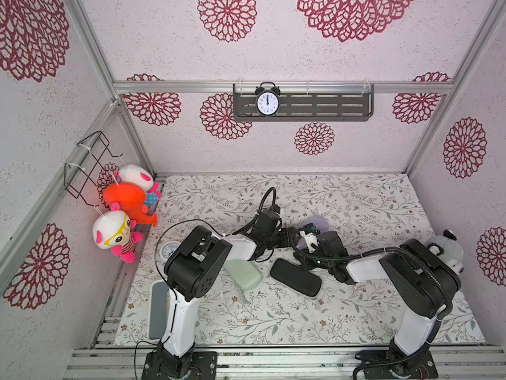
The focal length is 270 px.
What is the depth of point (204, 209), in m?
1.12
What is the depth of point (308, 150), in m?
1.21
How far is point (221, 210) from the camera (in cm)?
111.4
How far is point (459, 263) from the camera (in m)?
0.76
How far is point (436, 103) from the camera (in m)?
1.02
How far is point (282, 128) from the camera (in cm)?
111.1
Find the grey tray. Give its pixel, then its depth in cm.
(158, 293), 84.2 cm
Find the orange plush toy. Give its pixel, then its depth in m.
(123, 196), 0.916 m
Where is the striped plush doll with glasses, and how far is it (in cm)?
(112, 229), 81.3 cm
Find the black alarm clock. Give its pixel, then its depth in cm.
(268, 103), 92.0 cm
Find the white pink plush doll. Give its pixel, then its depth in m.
(131, 174), 0.961 m
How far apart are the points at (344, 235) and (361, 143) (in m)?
0.42
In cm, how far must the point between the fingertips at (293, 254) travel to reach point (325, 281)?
14.2
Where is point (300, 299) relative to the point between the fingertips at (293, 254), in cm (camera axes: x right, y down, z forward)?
1.4, 12.7, -9.6
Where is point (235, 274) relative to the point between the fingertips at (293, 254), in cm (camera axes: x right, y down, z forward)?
-20.3, 5.6, -6.5
